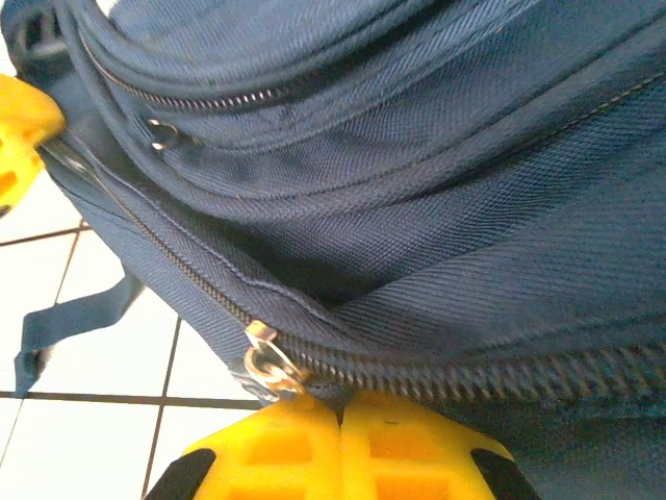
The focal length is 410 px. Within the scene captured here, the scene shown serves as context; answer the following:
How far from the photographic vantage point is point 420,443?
6.9cm

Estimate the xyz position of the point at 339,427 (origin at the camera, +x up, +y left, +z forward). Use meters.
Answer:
(-0.030, -0.001, 0.070)

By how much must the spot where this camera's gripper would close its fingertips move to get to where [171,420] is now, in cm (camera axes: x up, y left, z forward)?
(-3.7, 7.2, 8.3)

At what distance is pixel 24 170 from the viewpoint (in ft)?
0.470

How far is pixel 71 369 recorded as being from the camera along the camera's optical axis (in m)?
0.213

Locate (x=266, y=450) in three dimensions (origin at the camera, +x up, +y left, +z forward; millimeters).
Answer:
(-34, 11, 71)

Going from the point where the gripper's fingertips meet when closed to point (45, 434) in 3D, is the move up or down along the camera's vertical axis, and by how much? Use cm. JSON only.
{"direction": "down", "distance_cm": 5.5}

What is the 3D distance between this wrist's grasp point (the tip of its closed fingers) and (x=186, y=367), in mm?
113

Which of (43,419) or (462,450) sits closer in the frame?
(462,450)

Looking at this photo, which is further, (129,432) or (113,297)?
(113,297)

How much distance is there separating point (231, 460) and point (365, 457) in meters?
0.020

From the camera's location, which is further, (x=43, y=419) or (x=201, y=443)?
(x=43, y=419)

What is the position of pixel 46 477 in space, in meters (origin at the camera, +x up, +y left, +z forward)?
(-0.105, 0.134, 0.191)

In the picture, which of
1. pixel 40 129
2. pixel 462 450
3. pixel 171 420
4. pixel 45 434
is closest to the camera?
pixel 462 450

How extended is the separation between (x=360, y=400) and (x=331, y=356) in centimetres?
1.0

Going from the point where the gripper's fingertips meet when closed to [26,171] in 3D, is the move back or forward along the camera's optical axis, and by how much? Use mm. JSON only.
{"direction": "forward", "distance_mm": 51}

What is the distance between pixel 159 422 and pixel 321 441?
5.53 inches

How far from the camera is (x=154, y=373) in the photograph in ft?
0.622

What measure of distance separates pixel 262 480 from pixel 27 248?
29.6 centimetres

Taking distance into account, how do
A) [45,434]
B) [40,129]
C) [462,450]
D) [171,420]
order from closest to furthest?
[462,450]
[40,129]
[171,420]
[45,434]

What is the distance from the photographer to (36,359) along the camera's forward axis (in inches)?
8.95

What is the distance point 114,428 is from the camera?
0.610 ft

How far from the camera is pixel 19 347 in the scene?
23.7 centimetres

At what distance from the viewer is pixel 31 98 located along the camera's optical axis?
0.139m

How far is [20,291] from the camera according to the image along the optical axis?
0.259 meters

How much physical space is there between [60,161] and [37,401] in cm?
14.1

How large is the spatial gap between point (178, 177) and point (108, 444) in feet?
0.454
